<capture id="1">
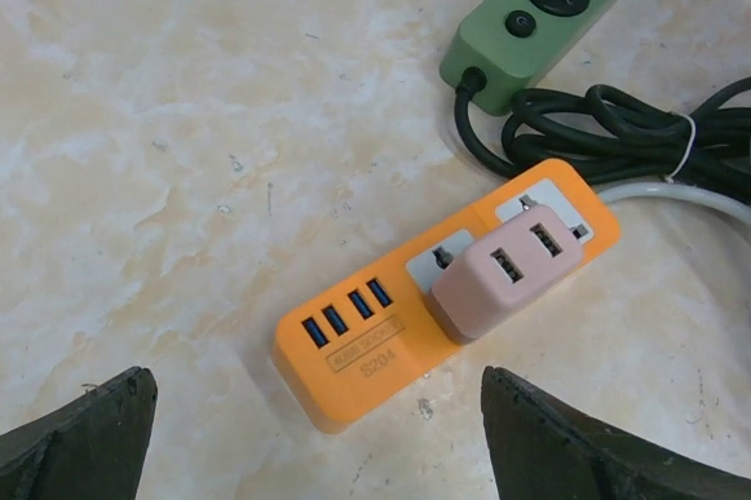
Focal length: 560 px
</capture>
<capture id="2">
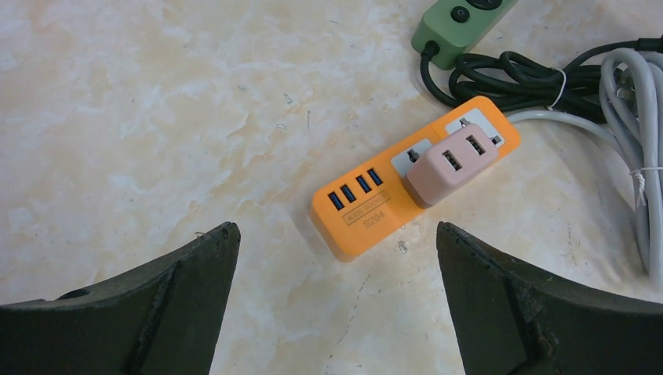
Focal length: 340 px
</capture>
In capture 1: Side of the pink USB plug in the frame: right.
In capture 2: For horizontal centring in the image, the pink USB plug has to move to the left.
